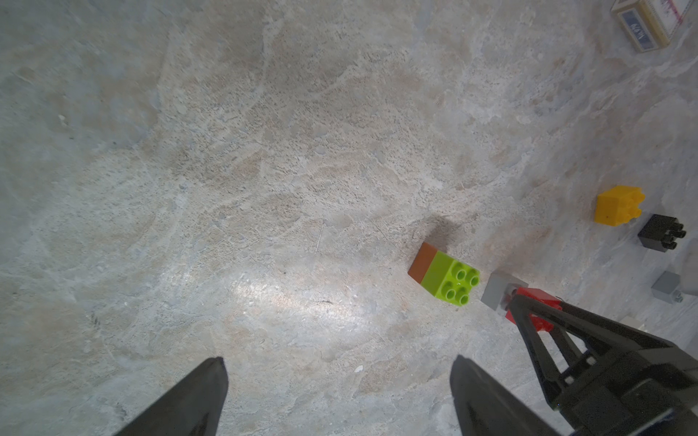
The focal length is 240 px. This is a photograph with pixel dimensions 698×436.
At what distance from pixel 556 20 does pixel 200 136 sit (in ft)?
0.892

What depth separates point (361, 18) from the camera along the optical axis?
14.9cm

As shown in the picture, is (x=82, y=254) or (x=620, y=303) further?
(x=620, y=303)

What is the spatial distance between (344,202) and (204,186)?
0.303ft

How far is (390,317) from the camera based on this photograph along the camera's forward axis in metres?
0.227

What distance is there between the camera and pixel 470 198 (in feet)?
0.703

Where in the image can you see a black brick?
[660,232]

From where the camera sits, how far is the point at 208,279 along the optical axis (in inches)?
6.60

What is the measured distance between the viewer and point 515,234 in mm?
244

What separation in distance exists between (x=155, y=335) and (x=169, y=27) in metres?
0.176

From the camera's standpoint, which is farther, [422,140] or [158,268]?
[422,140]

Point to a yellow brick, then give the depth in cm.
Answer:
[620, 206], 25.0 cm

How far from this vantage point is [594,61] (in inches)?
8.27

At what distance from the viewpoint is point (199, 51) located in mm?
131

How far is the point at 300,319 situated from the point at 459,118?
19.5cm

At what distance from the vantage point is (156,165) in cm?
14.0

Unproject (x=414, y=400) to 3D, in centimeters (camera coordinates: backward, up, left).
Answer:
(-27.3, -18.1, -8.5)

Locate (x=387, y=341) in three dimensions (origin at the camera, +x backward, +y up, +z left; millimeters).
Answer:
(-235, -102, -47)
